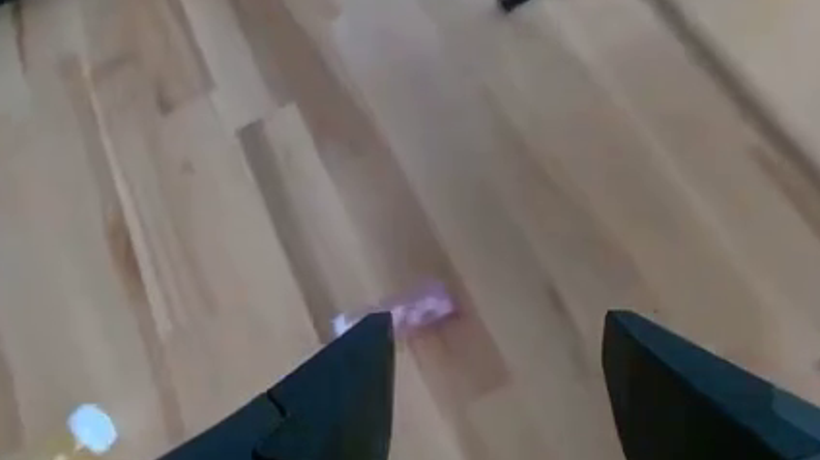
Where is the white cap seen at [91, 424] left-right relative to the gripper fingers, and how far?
left 214 millimetres
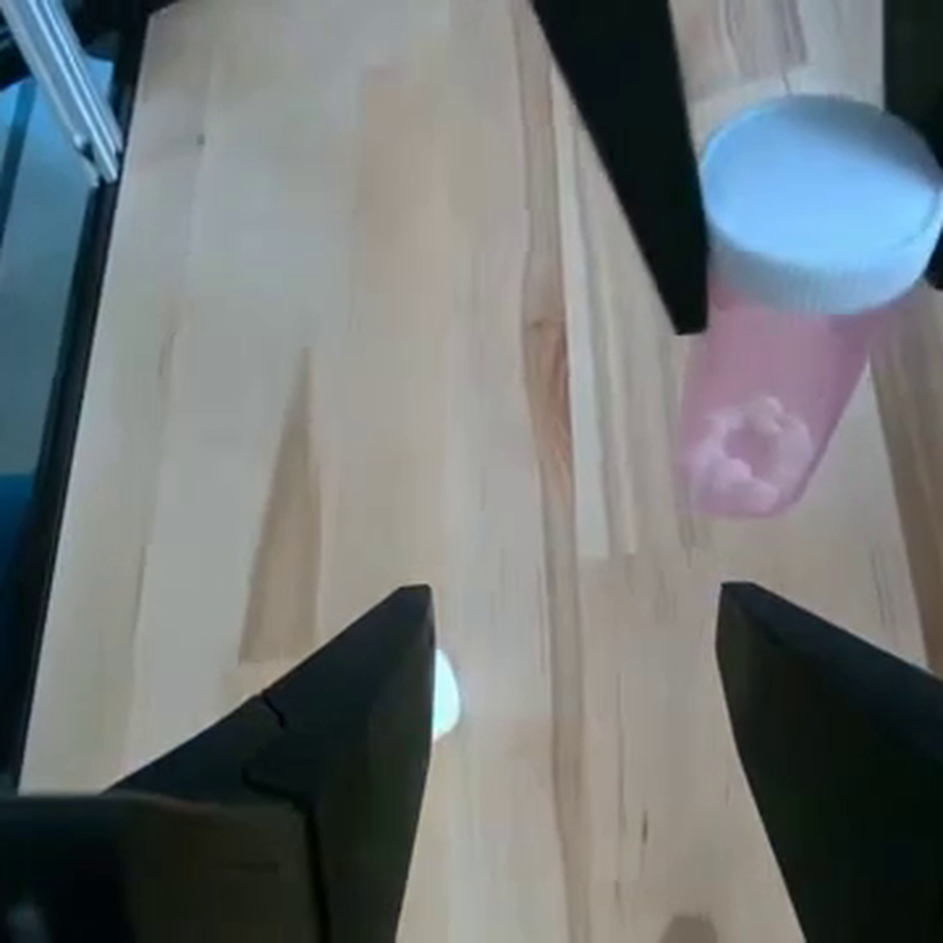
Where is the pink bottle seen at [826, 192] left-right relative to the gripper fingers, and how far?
right 23 millimetres
